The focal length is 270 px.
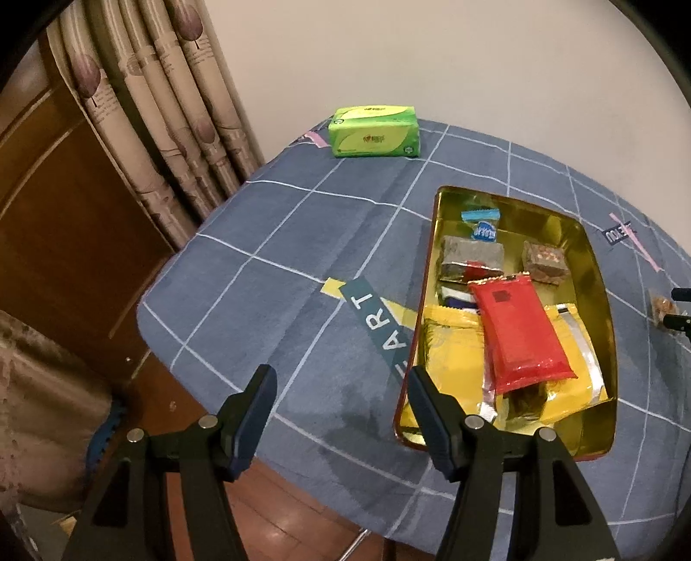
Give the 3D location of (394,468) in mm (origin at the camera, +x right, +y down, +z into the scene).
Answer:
(39, 122, 160)

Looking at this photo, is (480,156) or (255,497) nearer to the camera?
(480,156)

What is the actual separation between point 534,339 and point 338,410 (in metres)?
0.15

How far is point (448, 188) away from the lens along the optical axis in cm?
23.6

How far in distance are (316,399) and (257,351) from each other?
70 mm

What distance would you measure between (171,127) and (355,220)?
2.050 ft

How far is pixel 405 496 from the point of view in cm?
14.7

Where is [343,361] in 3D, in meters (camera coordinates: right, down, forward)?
(0.003, 0.051, 0.208)

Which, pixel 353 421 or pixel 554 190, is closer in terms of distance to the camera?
pixel 353 421

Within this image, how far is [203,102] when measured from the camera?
1.783ft

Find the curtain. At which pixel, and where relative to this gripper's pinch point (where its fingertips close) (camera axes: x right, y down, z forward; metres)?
(173,108), offset (-0.445, -0.540, 0.335)

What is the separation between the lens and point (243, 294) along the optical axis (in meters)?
0.26

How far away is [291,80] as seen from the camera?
1.605ft

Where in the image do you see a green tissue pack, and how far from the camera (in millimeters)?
[374, 132], 328 millimeters

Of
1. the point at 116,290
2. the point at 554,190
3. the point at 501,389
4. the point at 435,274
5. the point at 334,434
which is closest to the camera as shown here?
the point at 501,389

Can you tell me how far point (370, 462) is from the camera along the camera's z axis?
16.4 cm

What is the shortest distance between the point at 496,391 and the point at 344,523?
64.8cm

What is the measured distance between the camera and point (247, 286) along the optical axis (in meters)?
0.27

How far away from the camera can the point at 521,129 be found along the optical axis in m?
0.33

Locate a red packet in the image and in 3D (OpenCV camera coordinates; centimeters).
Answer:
(518,337), at (12.3, 2.7, 15.2)
